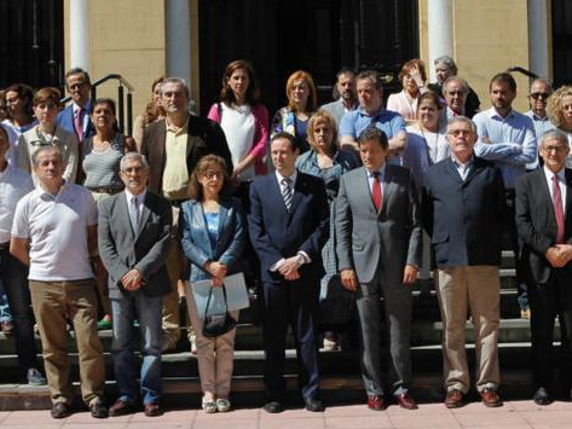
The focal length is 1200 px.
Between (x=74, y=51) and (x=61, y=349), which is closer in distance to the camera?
(x=61, y=349)

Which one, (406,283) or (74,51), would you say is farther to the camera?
(74,51)

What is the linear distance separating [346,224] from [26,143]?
2.88 meters

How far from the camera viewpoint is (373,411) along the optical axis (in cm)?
876

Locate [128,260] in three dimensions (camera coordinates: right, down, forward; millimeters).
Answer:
(-1146, 335, 8795)

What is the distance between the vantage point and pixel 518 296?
10165 mm

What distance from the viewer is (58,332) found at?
886cm

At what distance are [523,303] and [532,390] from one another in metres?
1.07

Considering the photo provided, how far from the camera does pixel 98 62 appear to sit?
1433 cm

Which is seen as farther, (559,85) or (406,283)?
(559,85)

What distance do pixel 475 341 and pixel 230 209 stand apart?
6.76 ft

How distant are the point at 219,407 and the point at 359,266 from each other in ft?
4.80

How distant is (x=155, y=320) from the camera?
8811 mm

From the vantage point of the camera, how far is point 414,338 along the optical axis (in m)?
9.86

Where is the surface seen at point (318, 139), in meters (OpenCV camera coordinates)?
(0.25, -0.58, 9.21)

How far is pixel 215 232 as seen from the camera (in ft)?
29.2

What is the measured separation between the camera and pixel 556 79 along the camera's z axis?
15.6 metres

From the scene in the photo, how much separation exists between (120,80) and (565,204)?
21.2ft

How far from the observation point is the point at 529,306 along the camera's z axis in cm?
924

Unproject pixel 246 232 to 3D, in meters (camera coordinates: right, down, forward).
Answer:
(-0.30, 0.14, 9.04)

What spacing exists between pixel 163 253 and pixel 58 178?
0.98 meters
